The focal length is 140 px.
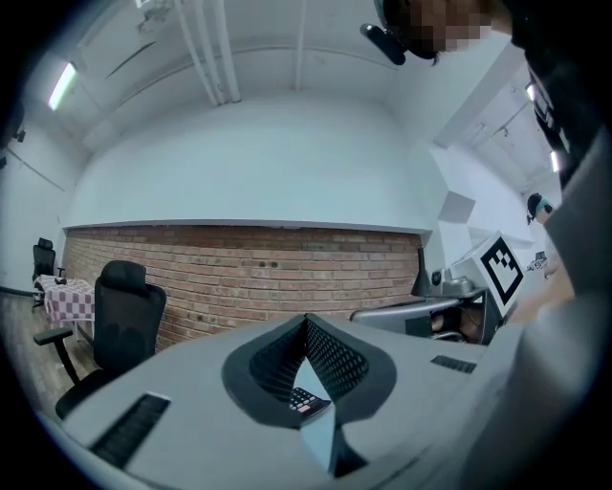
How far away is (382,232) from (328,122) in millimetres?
987

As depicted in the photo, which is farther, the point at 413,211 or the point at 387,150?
the point at 387,150

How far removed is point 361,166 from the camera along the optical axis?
870 millimetres

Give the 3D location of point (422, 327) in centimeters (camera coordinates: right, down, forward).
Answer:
(10.1, 7.4, 9.6)

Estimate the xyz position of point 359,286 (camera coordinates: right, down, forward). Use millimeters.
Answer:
(305, 257, 800)

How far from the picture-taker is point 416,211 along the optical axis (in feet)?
2.70

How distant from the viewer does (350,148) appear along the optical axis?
2.969 ft

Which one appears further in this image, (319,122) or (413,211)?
(319,122)

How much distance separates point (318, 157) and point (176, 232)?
1.08 metres

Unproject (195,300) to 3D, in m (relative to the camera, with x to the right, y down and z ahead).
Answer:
(-0.662, 0.339, 0.698)

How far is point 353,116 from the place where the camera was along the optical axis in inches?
41.17

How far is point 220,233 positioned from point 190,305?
484 mm

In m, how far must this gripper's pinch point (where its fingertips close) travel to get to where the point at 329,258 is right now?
0.73

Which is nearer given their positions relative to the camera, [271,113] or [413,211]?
[413,211]

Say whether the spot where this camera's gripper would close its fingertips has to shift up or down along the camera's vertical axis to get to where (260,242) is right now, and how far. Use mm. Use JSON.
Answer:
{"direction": "up", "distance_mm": 56}

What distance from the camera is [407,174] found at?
90.7 centimetres

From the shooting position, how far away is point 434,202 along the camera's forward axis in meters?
0.77

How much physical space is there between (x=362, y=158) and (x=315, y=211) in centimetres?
57.2

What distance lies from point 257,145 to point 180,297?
3.619ft

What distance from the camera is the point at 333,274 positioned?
0.81m

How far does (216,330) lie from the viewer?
667mm

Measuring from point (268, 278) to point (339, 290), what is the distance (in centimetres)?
41.0

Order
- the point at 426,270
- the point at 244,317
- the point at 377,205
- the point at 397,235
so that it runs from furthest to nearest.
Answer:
the point at 397,235, the point at 377,205, the point at 244,317, the point at 426,270

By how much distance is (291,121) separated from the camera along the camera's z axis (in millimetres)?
944

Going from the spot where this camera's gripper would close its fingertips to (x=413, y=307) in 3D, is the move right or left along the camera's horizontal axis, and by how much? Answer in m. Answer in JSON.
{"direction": "right", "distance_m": 0.087}

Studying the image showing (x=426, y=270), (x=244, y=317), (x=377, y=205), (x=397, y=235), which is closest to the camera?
(x=426, y=270)

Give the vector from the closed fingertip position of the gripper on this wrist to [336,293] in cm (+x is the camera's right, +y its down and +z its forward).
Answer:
(15.6, 23.2, 67.1)
